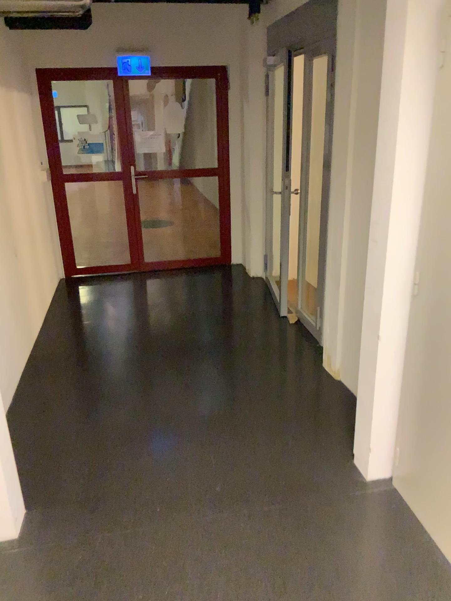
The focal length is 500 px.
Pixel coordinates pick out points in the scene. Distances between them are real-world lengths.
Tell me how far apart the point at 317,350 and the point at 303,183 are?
4.25ft

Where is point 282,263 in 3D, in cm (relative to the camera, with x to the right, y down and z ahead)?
(51, -28, 448)

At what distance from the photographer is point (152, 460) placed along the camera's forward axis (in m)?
2.45

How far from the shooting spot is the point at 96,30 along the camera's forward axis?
4.21 meters

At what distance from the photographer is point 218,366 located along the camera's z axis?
343 centimetres

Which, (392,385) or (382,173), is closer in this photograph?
(382,173)

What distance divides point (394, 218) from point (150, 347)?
2.30 m

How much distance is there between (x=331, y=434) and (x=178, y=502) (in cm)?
90

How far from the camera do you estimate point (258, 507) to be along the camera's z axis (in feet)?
6.97

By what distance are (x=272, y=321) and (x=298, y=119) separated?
5.24 ft

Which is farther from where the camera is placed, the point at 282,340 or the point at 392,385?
the point at 282,340

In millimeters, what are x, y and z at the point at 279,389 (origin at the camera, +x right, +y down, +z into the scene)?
(341, 594, 3098)

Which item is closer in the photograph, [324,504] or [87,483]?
[324,504]

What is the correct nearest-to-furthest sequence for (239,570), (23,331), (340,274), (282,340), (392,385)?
(239,570)
(392,385)
(340,274)
(23,331)
(282,340)

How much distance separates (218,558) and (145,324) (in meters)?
2.47

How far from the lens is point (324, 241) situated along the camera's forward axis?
369cm

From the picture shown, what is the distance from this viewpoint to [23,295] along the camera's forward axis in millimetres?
3555

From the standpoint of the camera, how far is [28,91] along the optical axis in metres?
3.86

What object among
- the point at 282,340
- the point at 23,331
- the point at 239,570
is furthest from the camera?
the point at 282,340

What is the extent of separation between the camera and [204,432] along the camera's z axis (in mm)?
2678

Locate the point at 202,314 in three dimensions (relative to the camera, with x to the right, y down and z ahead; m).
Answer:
(-0.19, 0.18, 4.30)

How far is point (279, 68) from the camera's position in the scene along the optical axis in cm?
407

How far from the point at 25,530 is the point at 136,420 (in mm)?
866
